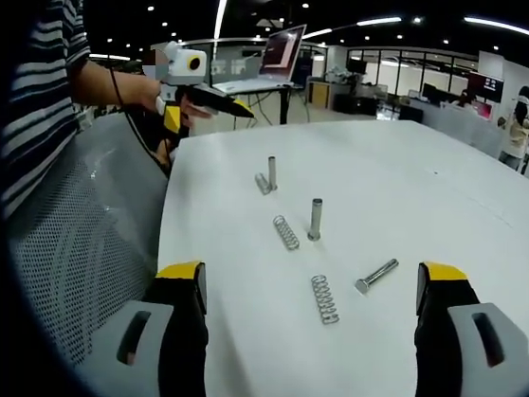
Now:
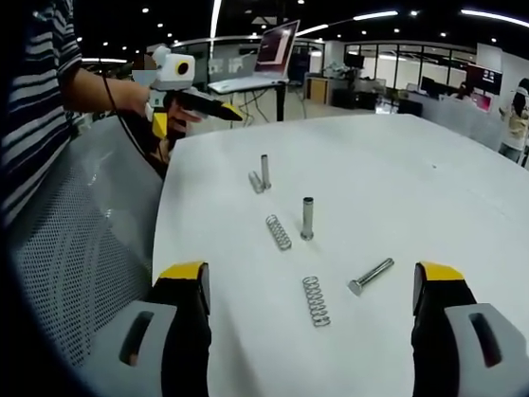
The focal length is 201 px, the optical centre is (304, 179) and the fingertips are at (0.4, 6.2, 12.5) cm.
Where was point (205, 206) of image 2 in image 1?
[211, 205]
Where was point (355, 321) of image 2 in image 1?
[361, 320]
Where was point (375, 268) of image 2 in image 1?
[381, 268]
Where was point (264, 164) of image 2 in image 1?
[272, 166]
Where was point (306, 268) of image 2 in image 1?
[313, 268]
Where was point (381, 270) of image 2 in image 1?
[387, 271]
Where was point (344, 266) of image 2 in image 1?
[350, 266]
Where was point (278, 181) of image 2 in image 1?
[284, 183]
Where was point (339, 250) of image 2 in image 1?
[346, 251]
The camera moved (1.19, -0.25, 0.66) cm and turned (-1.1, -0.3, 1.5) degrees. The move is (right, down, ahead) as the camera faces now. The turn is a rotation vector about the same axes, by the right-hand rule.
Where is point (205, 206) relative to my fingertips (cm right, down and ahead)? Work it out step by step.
Match in image 1: (211, 205)
Lens distortion: small
Corrected for the turn = (211, 205) rotated by (1.1, 0.3, -1.5) degrees = (213, 203)
Disparity in x = 213 − 205 = 8 px, too small to triangulate
Estimated depth ≈ 29.2 cm
Right of the camera ≈ -15.9 cm
Down from the camera ≈ 4.2 cm
From the fingertips = (right, down, depth) − fingertips = (-15.9, 4.2, 29.2) − (0.4, 6.2, 12.5) = (-16.3, -2.0, 16.7) cm
If I closed now, would that point be between the fingertips? no
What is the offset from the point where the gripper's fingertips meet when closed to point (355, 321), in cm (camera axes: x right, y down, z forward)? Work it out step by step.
Match in image 1: (361, 320)
Lens distortion: too large to triangulate
Estimated depth ≈ 14.7 cm
Right of the camera ≈ 4.7 cm
Down from the camera ≈ 13.1 cm
From the fingertips = (right, down, depth) − fingertips = (4.7, 13.1, 14.7) − (0.4, 6.2, 12.5) = (4.3, 6.9, 2.2) cm
If I closed now, would that point be between the fingertips? no
